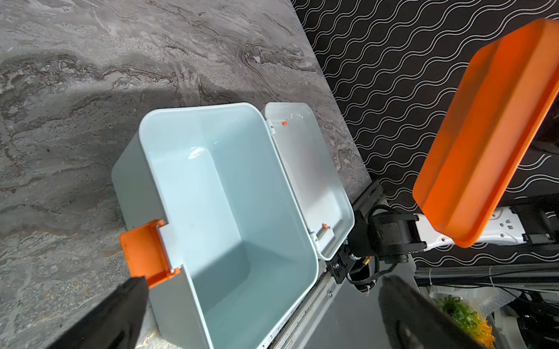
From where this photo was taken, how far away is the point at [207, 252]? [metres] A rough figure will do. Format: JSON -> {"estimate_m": 0.35}
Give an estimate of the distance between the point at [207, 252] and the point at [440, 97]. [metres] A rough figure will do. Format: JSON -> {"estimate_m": 0.65}
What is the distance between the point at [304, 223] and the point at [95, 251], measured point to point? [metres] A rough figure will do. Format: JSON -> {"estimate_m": 0.23}
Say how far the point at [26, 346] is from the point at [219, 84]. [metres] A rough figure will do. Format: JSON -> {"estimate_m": 0.39}
